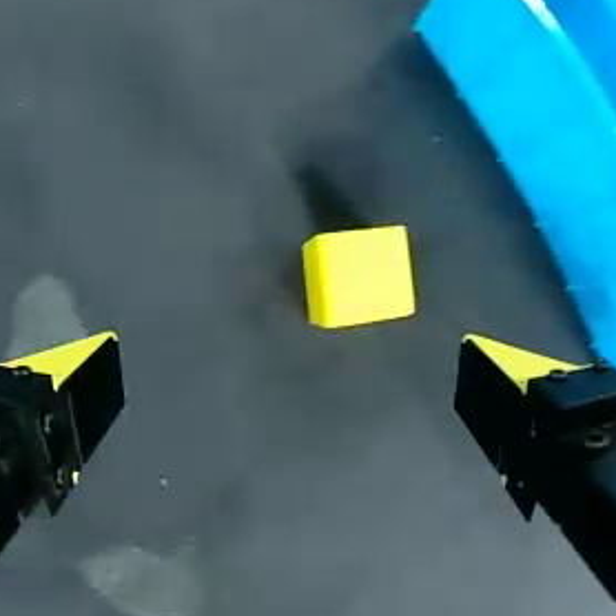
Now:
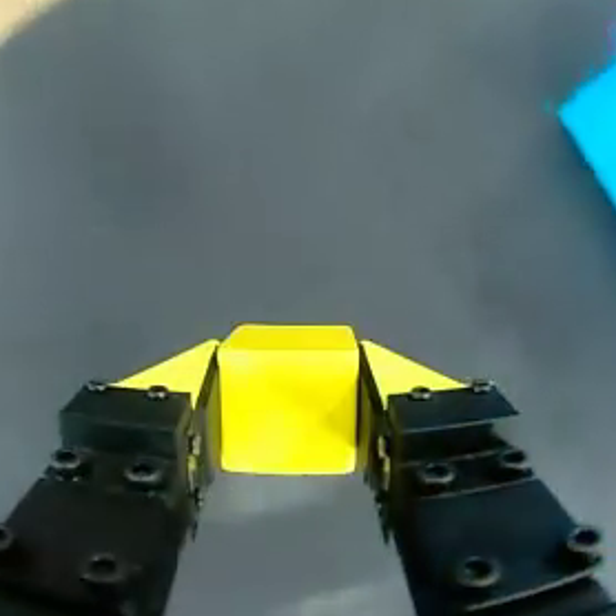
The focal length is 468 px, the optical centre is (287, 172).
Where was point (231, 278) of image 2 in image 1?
[45, 149]
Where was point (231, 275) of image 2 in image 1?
[46, 147]
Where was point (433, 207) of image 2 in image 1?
[260, 98]
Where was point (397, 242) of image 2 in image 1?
[217, 129]
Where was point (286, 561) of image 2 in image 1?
[79, 498]
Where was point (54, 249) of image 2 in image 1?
out of view
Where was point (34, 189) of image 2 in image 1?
out of view
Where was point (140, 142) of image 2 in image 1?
out of view
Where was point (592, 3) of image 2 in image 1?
out of view
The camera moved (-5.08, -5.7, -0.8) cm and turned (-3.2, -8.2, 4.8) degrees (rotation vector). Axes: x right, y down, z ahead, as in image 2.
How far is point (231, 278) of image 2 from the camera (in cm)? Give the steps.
Same point in image 1: (45, 149)
Lens distortion: too large to triangulate
Estimated depth ≈ 19.4 cm
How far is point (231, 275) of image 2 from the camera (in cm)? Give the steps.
Same point in image 1: (46, 147)
Lens distortion: too large to triangulate
Estimated depth ≈ 19.5 cm
